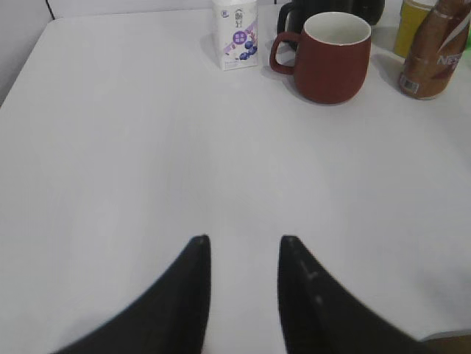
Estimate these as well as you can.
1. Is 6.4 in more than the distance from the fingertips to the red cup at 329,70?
no
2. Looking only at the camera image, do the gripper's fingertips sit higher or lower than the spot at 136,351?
higher
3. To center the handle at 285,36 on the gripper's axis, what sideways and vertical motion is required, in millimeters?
right: 56 mm and up: 62 mm
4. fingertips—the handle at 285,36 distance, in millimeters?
388 mm
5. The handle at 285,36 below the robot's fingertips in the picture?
no
